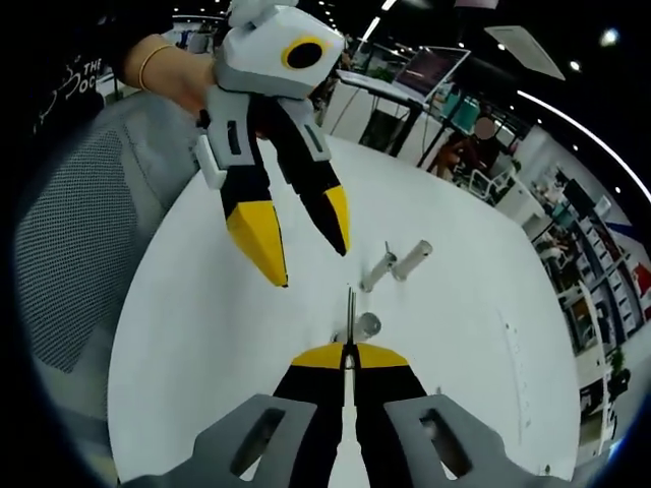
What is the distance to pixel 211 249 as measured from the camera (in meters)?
0.21

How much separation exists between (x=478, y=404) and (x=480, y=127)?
2.20 m

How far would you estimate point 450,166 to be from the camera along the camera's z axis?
185.6 centimetres

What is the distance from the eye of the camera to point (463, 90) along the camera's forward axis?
45.68 inches

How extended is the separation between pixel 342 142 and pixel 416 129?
5.273 feet

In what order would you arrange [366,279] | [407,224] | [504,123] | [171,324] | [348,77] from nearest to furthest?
[171,324] < [366,279] < [407,224] < [348,77] < [504,123]

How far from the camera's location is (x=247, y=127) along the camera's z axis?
0.10m

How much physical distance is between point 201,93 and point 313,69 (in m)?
0.07

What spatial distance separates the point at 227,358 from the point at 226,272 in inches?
3.51

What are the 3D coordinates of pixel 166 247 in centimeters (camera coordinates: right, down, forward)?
(-19.8, -0.1, 18.8)

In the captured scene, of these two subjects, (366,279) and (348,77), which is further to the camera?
(348,77)

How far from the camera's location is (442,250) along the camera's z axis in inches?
14.22

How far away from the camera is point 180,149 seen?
241mm

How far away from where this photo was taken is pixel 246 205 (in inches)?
3.51

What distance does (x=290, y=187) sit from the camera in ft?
1.05

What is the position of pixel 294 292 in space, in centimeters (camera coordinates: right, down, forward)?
(-4.7, 4.6, 21.9)

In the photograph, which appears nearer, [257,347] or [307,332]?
[257,347]

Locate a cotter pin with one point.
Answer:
(350, 310)
